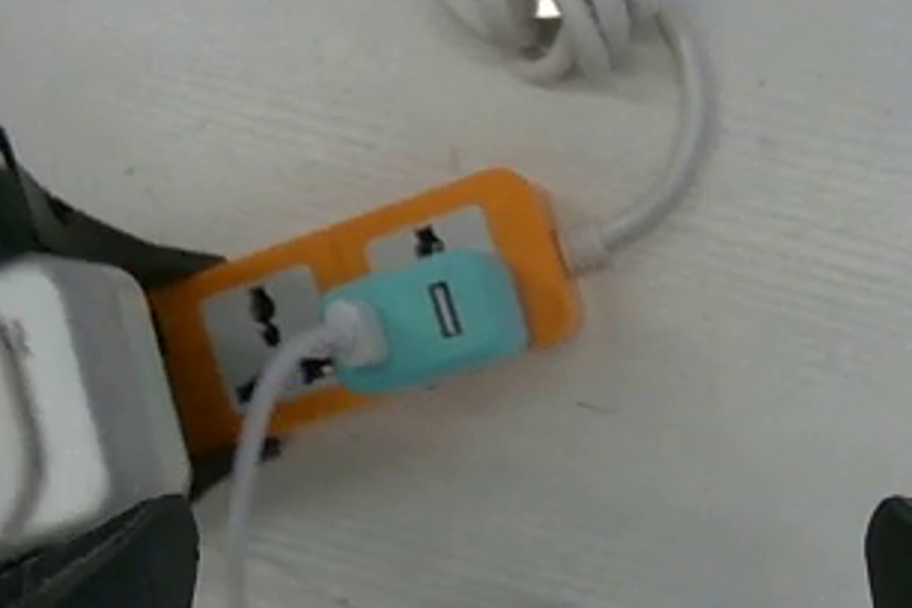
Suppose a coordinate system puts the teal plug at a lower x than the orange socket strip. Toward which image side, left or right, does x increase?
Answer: left
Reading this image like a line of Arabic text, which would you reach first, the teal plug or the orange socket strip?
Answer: the teal plug
